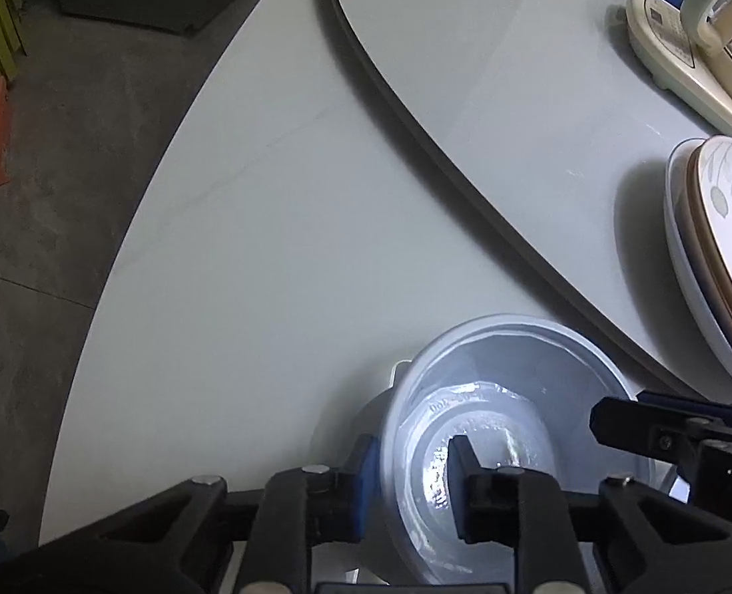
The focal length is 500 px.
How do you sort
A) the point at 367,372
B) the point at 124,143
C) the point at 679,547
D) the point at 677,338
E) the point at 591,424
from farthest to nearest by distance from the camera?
1. the point at 124,143
2. the point at 677,338
3. the point at 367,372
4. the point at 591,424
5. the point at 679,547

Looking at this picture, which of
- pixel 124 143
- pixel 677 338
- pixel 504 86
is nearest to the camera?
pixel 677 338

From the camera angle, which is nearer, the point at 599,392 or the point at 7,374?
the point at 599,392

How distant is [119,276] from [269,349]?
77 millimetres

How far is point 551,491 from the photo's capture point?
0.296ft

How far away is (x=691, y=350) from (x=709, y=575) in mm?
229

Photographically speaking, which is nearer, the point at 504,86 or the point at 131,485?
the point at 131,485

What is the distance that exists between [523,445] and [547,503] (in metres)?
0.10

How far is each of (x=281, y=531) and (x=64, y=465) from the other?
0.14 metres

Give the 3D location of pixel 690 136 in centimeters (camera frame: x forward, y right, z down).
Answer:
(33.3, 26.2, -13.9)

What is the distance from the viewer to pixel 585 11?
38.4 cm

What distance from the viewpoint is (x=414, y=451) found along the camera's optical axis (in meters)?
0.17

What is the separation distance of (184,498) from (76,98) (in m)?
1.43

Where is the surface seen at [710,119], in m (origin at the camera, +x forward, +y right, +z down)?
(0.341, 0.295, -0.164)

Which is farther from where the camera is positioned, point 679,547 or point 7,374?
point 7,374

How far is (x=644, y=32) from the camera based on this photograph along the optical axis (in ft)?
1.09

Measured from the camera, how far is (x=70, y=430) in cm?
17.2

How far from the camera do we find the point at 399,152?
269 mm

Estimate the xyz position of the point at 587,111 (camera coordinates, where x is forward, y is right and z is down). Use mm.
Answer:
(302, 148, -130)

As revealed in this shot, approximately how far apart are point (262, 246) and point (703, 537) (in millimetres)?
204

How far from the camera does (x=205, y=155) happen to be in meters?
0.24

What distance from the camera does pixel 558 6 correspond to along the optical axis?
371mm

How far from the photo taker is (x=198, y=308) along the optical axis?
207mm
